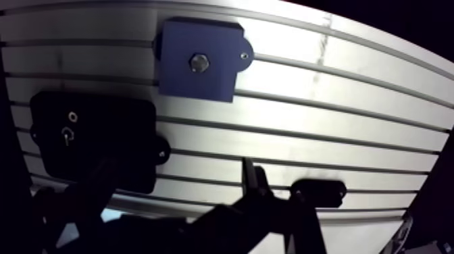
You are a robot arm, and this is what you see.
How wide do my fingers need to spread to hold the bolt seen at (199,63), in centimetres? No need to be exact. About 2 centimetres.
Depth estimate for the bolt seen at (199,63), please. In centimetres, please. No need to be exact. It's 23 centimetres away.
